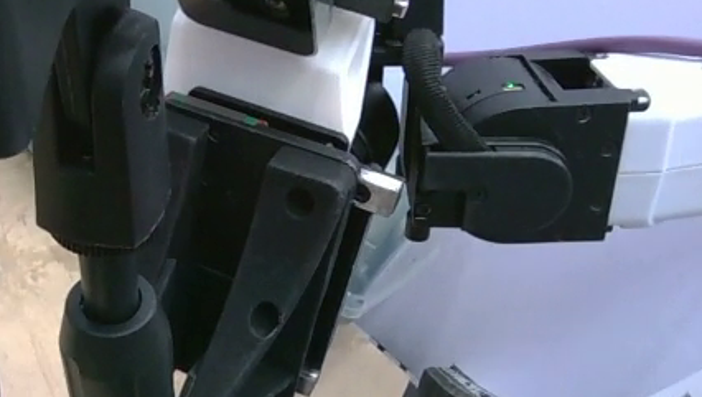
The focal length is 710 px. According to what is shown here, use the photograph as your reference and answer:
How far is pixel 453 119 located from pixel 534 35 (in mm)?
405

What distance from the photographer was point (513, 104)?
10.79 inches

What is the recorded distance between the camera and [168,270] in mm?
195

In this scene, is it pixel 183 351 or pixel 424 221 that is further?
pixel 424 221

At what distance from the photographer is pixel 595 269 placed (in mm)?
678

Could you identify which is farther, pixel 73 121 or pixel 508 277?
pixel 508 277

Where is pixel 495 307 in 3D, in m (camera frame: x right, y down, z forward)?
(0.138, 0.107, 0.718)

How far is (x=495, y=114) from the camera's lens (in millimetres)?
271

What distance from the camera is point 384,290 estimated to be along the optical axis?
51.2 centimetres

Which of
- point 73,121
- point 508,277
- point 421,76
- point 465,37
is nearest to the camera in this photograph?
point 73,121

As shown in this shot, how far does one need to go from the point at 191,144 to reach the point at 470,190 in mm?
118

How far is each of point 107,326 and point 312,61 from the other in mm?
98

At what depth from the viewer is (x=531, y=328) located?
71.5 cm

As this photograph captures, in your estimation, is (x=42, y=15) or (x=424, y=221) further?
(x=424, y=221)

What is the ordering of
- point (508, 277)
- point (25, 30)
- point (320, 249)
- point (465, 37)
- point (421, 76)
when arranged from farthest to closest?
1. point (508, 277)
2. point (465, 37)
3. point (421, 76)
4. point (320, 249)
5. point (25, 30)

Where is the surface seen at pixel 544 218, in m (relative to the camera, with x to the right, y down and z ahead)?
(0.070, 0.008, 0.278)

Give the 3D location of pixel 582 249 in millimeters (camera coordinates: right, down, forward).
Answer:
(204, 48, 676)

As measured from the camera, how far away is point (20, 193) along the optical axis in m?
0.517

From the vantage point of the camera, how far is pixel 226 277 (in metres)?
0.206

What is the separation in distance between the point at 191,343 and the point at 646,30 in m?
0.526

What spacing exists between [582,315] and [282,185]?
1.870ft

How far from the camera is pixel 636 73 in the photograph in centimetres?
29.7

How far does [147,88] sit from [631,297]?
0.641 metres
